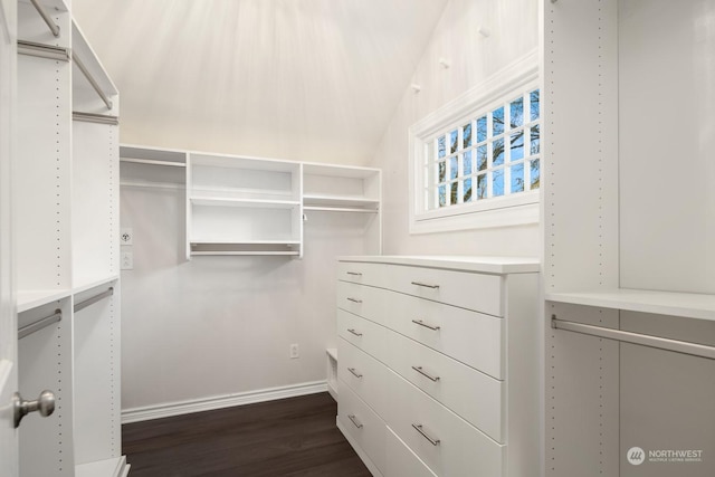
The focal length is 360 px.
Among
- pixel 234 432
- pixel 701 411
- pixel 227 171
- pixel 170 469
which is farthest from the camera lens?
pixel 227 171

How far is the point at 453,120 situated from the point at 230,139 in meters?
1.73

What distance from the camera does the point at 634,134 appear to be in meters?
1.30

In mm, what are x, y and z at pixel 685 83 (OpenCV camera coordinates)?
(1068, -506, 1173)

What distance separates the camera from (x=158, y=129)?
2.68m

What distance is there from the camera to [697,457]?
1.15 meters

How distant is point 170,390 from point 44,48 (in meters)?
2.40

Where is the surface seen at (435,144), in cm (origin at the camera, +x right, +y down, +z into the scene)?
(57, -68, 263)

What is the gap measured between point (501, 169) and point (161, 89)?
2287mm

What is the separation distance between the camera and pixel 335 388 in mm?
2986

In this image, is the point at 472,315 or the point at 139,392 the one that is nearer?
the point at 472,315

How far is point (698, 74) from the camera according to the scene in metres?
1.14

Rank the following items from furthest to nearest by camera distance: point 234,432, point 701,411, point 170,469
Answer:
point 234,432 → point 170,469 → point 701,411

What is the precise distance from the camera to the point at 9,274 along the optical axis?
0.60 m

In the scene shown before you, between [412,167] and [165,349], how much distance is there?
2.34m

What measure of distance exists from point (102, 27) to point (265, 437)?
8.88 feet

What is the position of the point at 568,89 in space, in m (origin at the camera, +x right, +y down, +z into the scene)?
(0.72, -0.51, 1.23)

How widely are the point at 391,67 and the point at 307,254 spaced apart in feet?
5.42

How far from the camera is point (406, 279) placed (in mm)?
1632

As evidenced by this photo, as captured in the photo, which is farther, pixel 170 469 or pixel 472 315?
pixel 170 469

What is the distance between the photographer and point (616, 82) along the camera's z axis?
1.33 m

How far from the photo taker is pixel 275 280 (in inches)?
121

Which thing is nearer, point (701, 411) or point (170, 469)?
point (701, 411)
